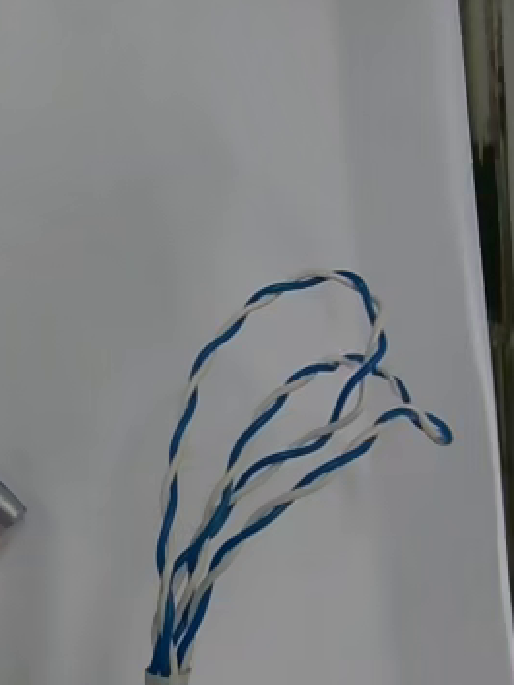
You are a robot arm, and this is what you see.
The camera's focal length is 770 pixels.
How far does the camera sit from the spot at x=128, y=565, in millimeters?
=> 149
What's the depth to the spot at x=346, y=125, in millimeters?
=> 154
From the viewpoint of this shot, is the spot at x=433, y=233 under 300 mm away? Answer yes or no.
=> Yes.
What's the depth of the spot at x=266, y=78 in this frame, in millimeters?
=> 151
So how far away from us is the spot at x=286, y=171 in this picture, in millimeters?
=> 152
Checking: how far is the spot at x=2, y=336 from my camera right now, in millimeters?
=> 143
